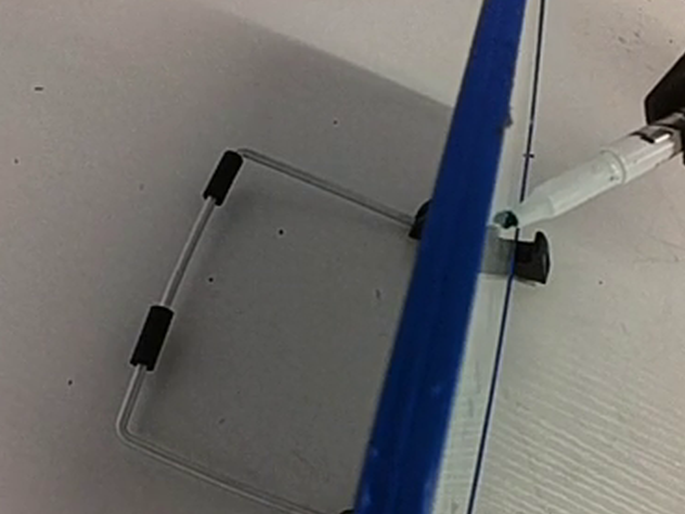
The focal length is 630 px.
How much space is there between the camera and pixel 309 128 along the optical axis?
347 millimetres

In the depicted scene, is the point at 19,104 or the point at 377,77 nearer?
the point at 19,104

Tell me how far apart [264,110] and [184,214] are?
0.082m

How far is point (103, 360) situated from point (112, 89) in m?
0.163

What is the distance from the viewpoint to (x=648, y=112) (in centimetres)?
14.4

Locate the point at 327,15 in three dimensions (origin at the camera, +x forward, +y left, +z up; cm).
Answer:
(40.3, 1.2, 16.1)

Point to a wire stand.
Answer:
[153, 338]

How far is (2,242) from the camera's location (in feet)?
0.917

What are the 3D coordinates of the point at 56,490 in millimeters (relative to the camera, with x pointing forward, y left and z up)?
(227, 118, -91)

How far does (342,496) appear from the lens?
9.75 inches

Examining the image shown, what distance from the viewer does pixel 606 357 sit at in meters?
0.306

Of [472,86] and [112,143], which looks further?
[112,143]

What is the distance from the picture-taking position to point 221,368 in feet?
0.878

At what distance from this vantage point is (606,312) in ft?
1.056

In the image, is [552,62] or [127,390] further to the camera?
[552,62]

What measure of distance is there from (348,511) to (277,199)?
0.156m

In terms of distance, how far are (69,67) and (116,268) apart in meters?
0.144

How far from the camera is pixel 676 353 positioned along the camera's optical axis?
317 mm
